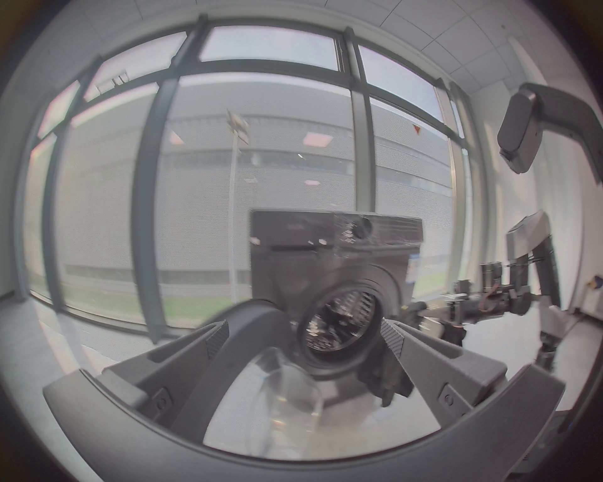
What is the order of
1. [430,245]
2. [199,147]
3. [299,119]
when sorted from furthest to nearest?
[430,245]
[299,119]
[199,147]

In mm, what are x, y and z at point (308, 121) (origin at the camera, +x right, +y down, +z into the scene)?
(53, -885, 1032)

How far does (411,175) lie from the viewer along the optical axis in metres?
1.256

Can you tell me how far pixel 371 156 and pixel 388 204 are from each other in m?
0.421

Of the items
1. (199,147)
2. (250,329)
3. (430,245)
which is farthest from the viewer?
(430,245)

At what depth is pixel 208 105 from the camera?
2.757 feet

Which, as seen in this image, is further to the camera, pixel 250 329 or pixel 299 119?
pixel 299 119

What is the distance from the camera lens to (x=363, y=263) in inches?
18.05

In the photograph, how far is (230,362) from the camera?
0.158m

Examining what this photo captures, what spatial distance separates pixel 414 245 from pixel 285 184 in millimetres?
824

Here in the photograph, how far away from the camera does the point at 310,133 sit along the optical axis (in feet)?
3.415

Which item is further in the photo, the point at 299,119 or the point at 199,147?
the point at 299,119

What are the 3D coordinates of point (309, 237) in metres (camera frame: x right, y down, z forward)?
(0.020, -0.009, 0.394)

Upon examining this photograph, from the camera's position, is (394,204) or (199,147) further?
(394,204)

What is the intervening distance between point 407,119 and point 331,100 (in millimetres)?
815

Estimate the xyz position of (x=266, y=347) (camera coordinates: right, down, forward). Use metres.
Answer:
(-0.059, 0.180, 0.243)

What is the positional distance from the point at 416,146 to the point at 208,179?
184.7 cm

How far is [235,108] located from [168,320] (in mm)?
1583

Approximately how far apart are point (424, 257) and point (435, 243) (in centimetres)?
24.3

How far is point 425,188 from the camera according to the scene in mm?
1328

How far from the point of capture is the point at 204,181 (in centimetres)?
90.8

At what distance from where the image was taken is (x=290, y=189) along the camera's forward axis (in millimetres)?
1036

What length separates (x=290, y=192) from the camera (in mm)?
1038
